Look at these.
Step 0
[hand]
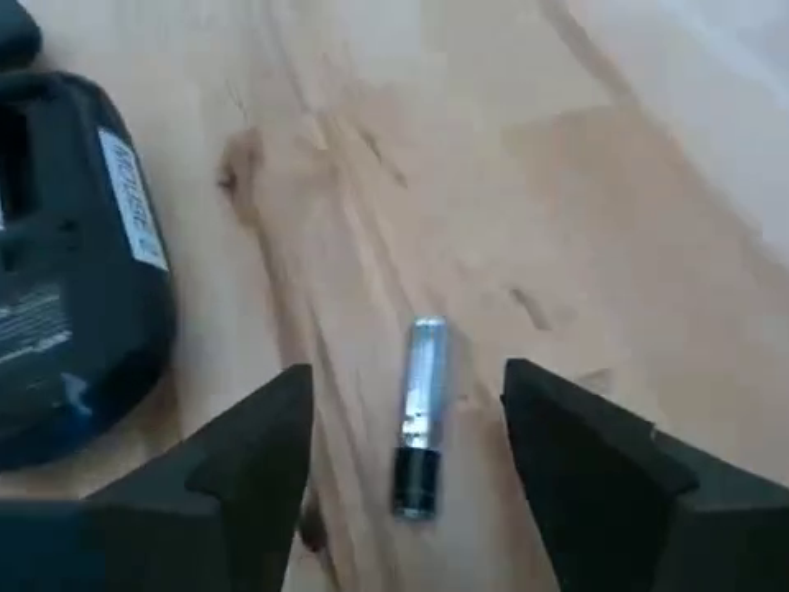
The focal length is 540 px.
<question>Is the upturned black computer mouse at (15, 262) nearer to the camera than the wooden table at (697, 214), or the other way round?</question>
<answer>The upturned black computer mouse sits closer.</answer>
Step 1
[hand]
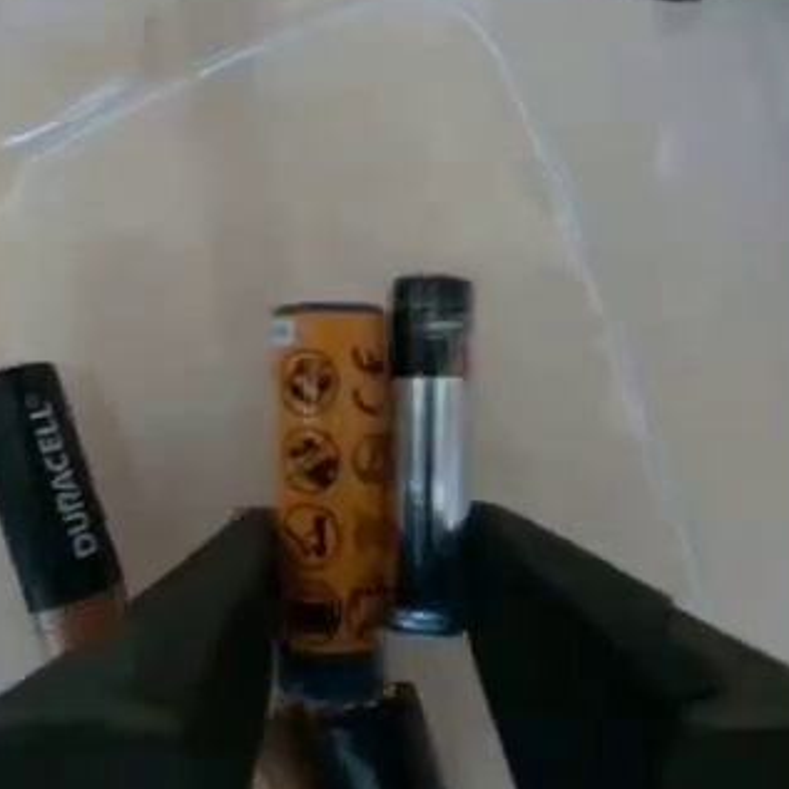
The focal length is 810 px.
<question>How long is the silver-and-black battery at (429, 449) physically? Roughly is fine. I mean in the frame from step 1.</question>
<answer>I'd put the silver-and-black battery at (429, 449) at 44 millimeters.</answer>
